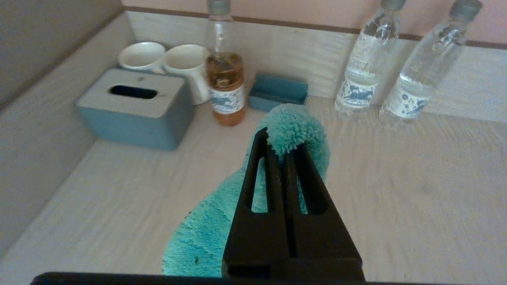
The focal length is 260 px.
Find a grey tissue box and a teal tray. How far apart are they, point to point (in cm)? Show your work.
Grey tissue box: pixel (134, 107), depth ≈ 41.5 cm
Teal tray: pixel (277, 93), depth ≈ 52.6 cm
Gap in the image plane ≈ 24.5 cm
Depth gap = 52.6 − 41.5 = 11.1 cm
Distance = √(gap in the image plane² + depth gap²) = √(24.5² + 11.1²) = 26.9 cm
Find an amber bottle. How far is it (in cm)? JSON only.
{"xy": [225, 83], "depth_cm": 43.0}
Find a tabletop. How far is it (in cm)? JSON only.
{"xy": [416, 190], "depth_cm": 41.4}
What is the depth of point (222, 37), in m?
0.375
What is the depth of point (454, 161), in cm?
45.2
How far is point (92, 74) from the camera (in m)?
0.443
